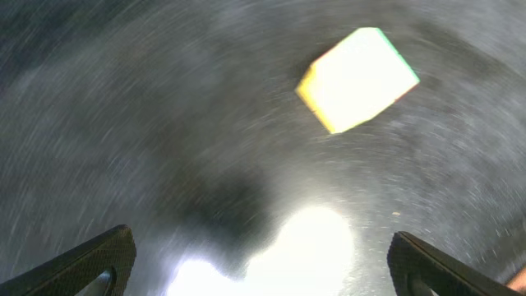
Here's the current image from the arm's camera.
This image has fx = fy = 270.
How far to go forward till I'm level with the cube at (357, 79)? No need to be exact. 0.12 m.
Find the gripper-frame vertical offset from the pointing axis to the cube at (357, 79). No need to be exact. Shift 0.03 m up to line up.
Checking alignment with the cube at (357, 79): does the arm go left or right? My answer: right.
